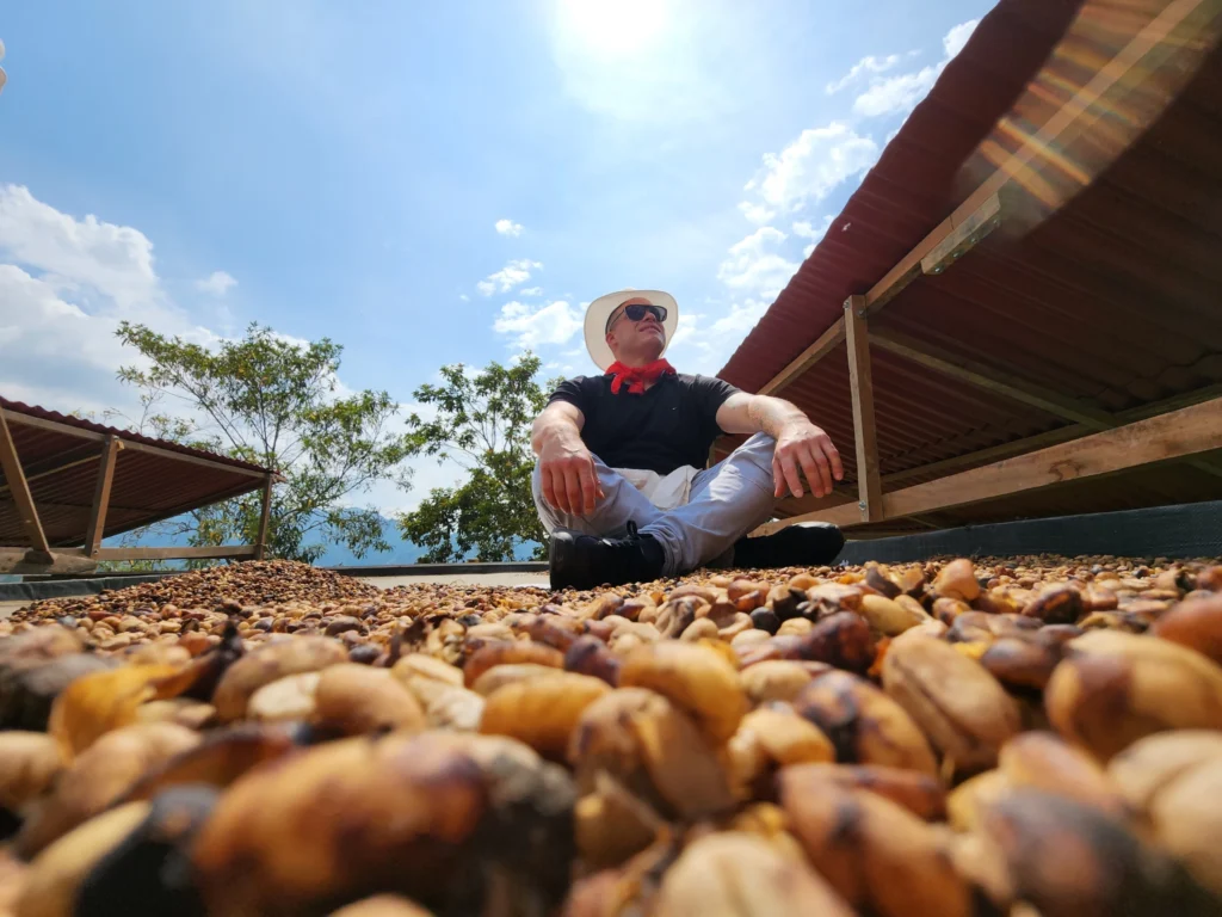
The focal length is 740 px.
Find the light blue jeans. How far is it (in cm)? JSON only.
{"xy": [685, 523], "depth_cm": 162.0}
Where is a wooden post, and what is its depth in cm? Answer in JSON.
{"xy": [862, 408], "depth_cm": 204.6}
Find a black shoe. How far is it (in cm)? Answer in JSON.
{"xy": [791, 547], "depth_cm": 178.2}
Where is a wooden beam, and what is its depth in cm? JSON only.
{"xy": [989, 380], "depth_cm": 223.2}
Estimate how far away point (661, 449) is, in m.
1.954
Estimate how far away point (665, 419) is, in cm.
197.2
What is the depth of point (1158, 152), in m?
1.422
